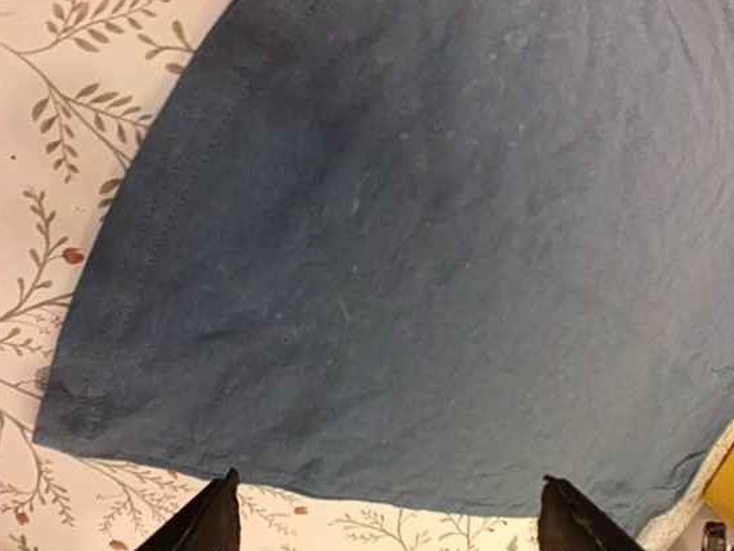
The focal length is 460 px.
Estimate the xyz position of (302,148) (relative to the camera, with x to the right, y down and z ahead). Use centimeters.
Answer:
(-2.0, -3.9, 13.6)

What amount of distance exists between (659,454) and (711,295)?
0.564 ft

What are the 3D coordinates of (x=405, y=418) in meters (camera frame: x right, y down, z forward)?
(0.016, 0.062, 0.191)

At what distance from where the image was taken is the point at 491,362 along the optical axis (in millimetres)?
201

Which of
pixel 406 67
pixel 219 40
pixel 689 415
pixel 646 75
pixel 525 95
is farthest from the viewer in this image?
pixel 689 415

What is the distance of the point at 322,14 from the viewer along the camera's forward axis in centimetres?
12.3

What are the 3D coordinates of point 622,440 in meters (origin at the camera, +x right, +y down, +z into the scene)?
(0.198, 0.130, 0.300)

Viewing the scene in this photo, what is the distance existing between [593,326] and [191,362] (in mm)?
200

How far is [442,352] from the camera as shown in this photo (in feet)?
0.612

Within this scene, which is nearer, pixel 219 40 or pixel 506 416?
pixel 219 40

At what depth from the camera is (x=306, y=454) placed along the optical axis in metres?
0.176

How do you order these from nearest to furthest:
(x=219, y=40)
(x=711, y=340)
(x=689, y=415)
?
(x=219, y=40), (x=711, y=340), (x=689, y=415)

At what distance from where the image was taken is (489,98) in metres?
0.155

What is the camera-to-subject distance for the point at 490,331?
19.4 cm

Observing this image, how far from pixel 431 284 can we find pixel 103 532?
0.174 m

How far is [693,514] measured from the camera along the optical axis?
59.5 centimetres

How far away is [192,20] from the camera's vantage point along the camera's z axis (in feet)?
0.358

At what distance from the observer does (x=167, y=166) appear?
12.0 cm

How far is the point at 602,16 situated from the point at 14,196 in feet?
0.774

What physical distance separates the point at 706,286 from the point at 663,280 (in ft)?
0.263

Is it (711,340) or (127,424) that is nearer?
(127,424)

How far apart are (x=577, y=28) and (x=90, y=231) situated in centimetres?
19.9

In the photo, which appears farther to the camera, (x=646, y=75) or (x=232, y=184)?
(x=646, y=75)
